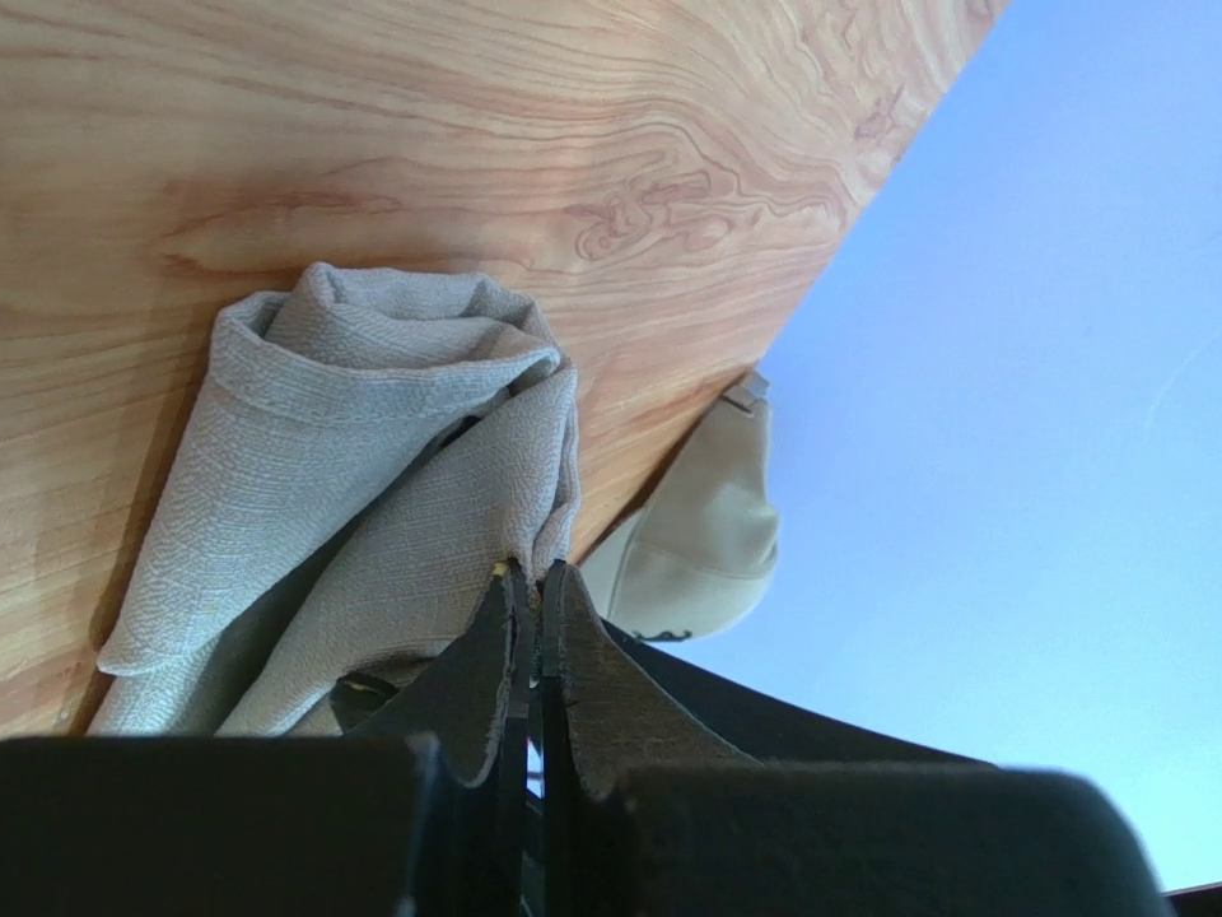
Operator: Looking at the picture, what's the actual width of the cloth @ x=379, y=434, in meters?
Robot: 0.072 m
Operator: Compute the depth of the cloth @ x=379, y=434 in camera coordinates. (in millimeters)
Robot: 144 mm
